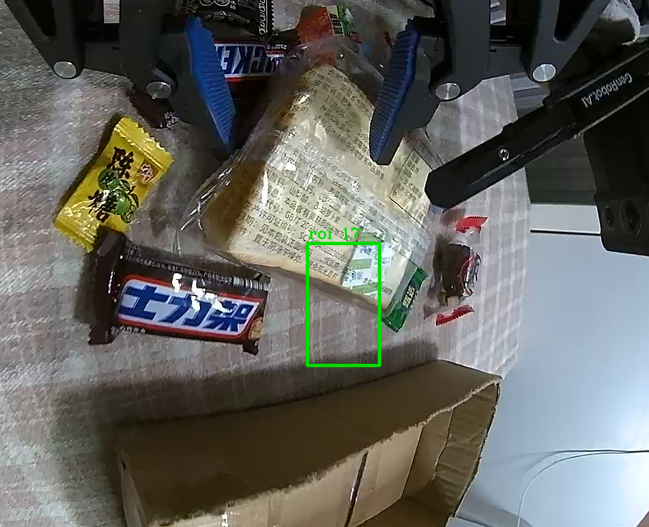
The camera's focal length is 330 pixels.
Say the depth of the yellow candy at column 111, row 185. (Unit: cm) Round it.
around 10 cm
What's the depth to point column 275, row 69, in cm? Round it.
around 12 cm
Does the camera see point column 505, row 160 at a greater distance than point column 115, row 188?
yes
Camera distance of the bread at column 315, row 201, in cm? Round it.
around 12 cm
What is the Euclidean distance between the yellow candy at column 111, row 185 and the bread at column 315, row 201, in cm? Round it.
around 7 cm
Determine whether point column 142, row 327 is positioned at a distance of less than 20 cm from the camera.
yes
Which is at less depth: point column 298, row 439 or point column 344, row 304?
point column 298, row 439
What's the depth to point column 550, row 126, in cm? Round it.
around 10 cm
